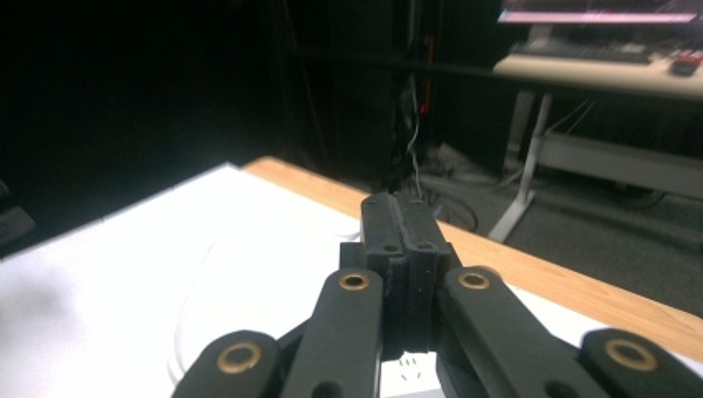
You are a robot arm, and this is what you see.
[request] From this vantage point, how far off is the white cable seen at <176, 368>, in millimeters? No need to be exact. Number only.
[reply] 360
